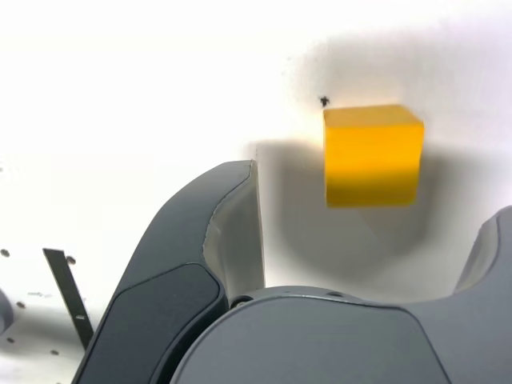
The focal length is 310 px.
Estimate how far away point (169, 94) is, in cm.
17.9
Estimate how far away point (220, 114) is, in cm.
18.1
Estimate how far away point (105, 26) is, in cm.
16.7
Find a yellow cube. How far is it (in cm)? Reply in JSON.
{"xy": [374, 143], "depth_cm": 13.2}
